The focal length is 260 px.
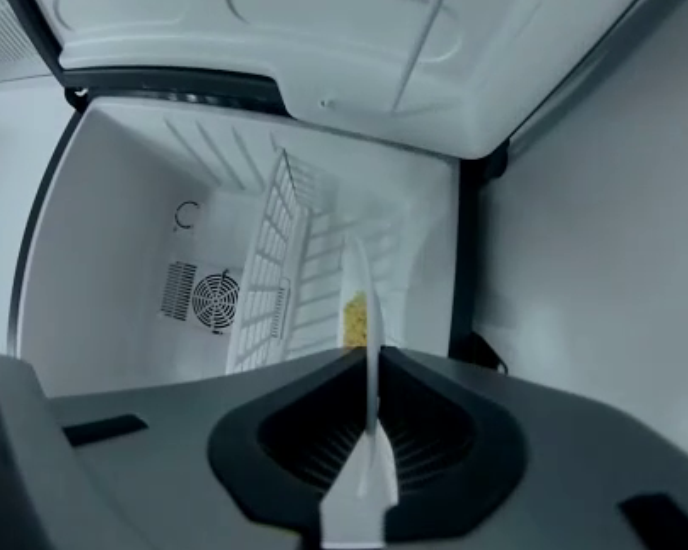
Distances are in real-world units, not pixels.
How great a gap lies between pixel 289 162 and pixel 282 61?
0.466 ft

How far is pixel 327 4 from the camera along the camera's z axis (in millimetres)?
98

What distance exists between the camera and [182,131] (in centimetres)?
23.3

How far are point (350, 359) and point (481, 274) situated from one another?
192mm

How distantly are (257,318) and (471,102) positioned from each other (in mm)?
290

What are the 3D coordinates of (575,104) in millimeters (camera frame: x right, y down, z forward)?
(171, -121, 117)

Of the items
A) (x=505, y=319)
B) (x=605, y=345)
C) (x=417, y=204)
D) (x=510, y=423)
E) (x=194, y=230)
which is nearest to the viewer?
(x=510, y=423)

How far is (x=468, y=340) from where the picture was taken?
207 mm

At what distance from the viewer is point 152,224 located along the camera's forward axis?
1.163 ft

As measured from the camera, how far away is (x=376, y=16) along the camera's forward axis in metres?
0.101

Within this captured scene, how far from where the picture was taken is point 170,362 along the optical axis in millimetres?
383

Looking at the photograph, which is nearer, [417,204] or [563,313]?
[563,313]

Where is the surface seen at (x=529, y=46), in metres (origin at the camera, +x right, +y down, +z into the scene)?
(0.093, -0.114, 0.077)

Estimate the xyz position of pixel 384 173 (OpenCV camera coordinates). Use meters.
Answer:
(0.043, -0.110, 0.262)

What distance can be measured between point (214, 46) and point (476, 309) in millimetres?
314

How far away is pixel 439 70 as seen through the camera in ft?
0.414

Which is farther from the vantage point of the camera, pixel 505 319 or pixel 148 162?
pixel 148 162

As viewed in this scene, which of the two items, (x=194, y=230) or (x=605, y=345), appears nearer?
(x=605, y=345)

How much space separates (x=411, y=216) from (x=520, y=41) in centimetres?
22.7

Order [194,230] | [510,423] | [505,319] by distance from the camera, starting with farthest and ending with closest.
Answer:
1. [194,230]
2. [505,319]
3. [510,423]

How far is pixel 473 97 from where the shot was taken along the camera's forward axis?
5.03 inches

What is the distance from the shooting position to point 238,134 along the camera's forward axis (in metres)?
0.230
